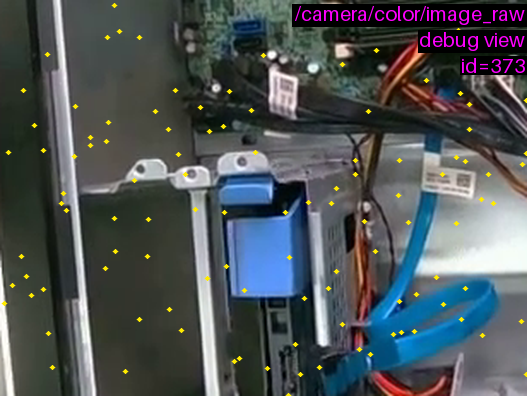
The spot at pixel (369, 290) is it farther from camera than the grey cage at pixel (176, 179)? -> yep
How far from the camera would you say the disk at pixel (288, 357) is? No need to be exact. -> In this image, the depth of the disk at pixel (288, 357) is roughly 0.23 meters.
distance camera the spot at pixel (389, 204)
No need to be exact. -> The spot at pixel (389, 204) sits 0.36 meters from the camera.
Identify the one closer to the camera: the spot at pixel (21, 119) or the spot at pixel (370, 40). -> Between the spot at pixel (21, 119) and the spot at pixel (370, 40), the one that comes first in depth is the spot at pixel (21, 119).
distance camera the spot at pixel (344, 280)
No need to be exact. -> From the viewpoint of this photo, the spot at pixel (344, 280) is 0.27 meters away.
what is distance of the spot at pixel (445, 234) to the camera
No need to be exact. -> In this image, the depth of the spot at pixel (445, 234) is roughly 0.36 meters.
